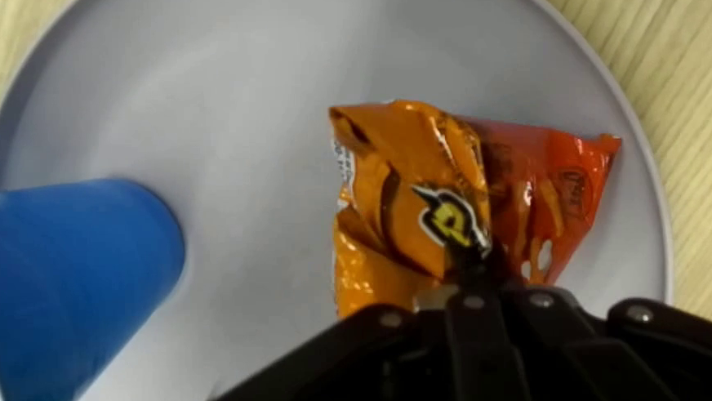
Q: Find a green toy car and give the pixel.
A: I don't see a green toy car.
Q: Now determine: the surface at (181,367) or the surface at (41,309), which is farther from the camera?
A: The more distant is the surface at (181,367).
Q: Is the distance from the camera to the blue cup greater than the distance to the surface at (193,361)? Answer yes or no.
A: no
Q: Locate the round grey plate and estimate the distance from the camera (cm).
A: (245,46), 22.2 centimeters
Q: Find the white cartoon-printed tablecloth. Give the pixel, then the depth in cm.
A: I can't tell, because I don't see any white cartoon-printed tablecloth.
